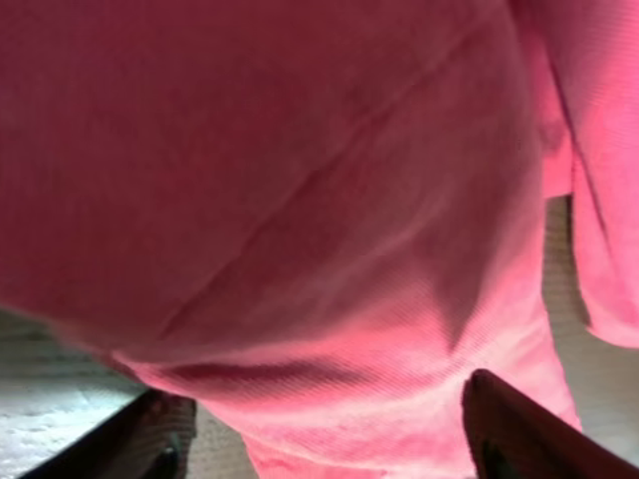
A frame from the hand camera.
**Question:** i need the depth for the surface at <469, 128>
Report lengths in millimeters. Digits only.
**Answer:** 80

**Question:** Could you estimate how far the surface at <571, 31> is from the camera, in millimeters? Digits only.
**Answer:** 79

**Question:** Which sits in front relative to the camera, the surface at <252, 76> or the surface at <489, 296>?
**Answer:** surface at <252, 76>

